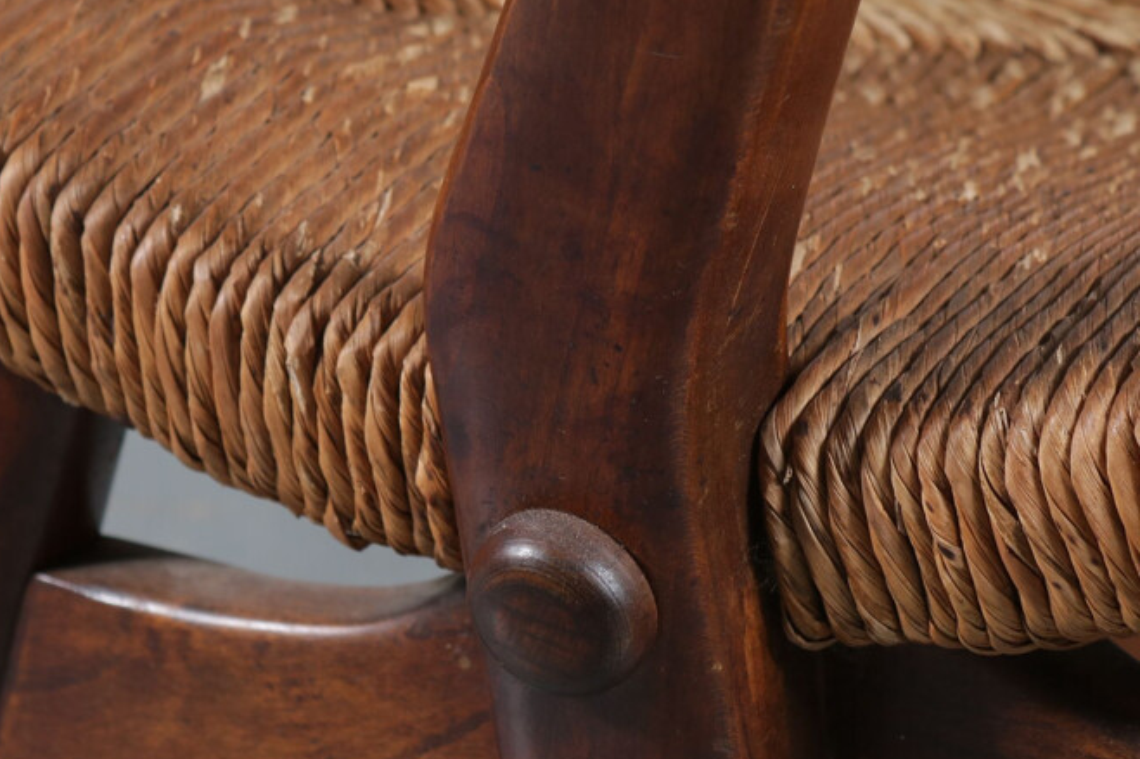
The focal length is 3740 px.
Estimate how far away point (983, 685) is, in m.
0.521
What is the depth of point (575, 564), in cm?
47.4
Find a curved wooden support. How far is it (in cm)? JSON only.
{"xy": [213, 732], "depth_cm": 58.8}
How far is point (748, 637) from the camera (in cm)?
48.4
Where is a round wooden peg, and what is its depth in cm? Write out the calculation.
Pixel: (561, 602)
Edges: (486, 536), (632, 668)
Span in pixels = sqrt((632 - 486)**2 + (668 - 536)**2) = 197 px
True span ~ 2.5 cm
Distance = focal length * true span / span in pixels = 3740 * 2.5 / 197 = 47.5 cm
